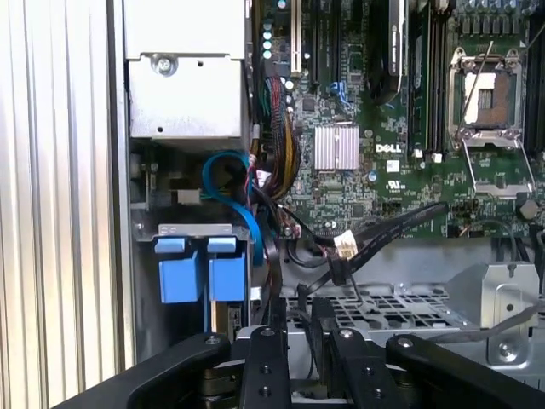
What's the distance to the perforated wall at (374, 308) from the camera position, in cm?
32.1cm.
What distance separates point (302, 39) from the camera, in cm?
32.2cm.
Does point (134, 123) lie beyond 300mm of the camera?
No.
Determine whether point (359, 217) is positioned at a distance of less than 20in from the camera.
Yes.
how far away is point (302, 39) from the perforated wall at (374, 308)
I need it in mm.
266mm.
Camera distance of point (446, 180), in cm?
34.4cm.
